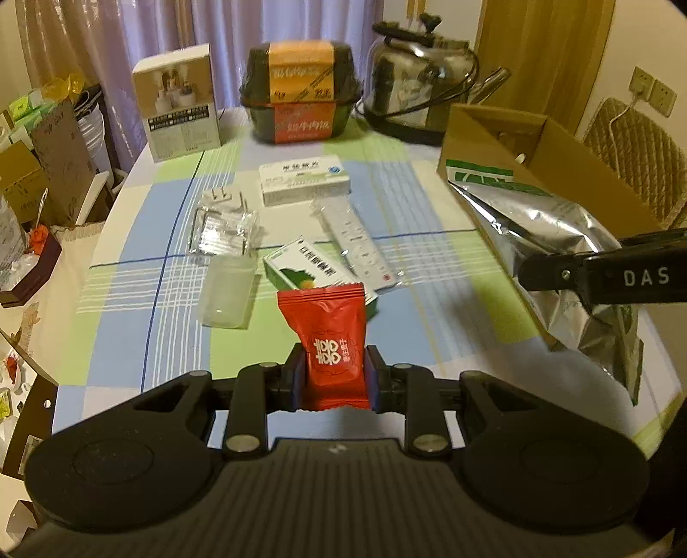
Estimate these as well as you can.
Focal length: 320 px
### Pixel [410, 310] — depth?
~32.7 centimeters

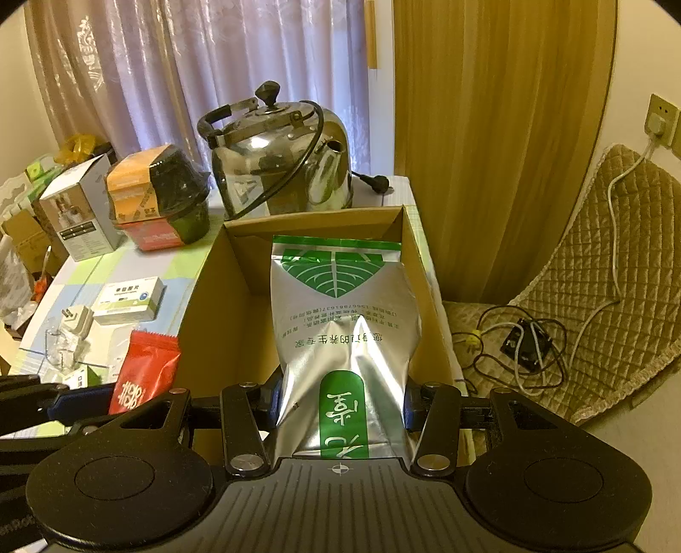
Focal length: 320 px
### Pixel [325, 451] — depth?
~9.3 centimeters

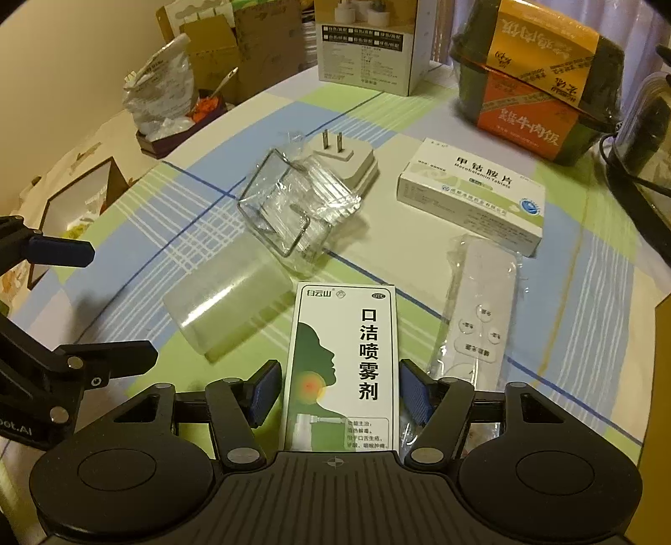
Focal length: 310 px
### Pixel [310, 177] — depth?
~22.1 centimeters

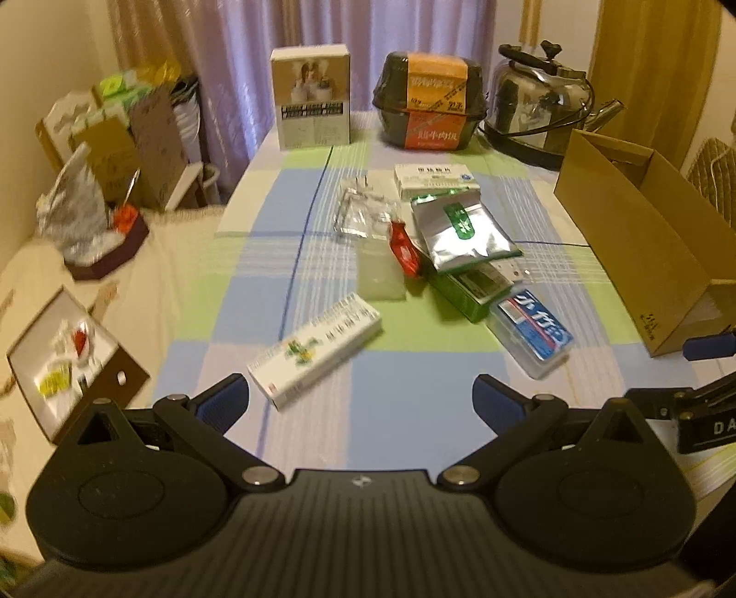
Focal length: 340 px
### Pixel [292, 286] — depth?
~37.5 centimeters

